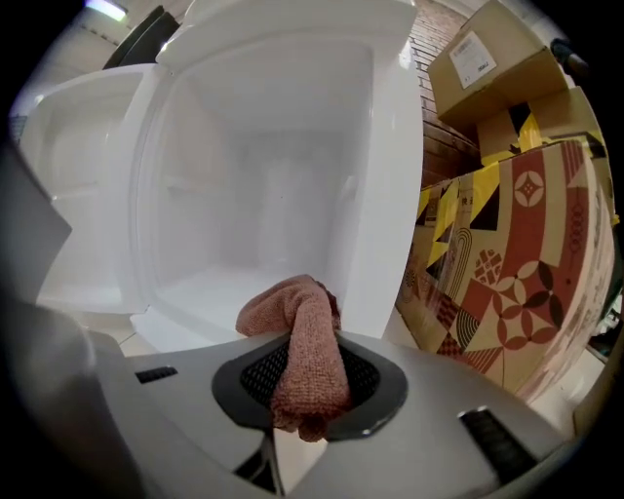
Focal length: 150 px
Say the depth of the point at (207, 234).
[1] 105 millimetres
[2] 25 millimetres
[3] 216 millimetres
[4] 51 millimetres
Answer:
3
What's the range from the camera to the point at (434, 241)?
[1] 127 millimetres
[2] 228 millimetres
[3] 409 millimetres
Answer:
2
How far away does the point at (308, 222) sit from the point where this was shot?
[1] 257 millimetres
[2] 160 millimetres
Answer:
1
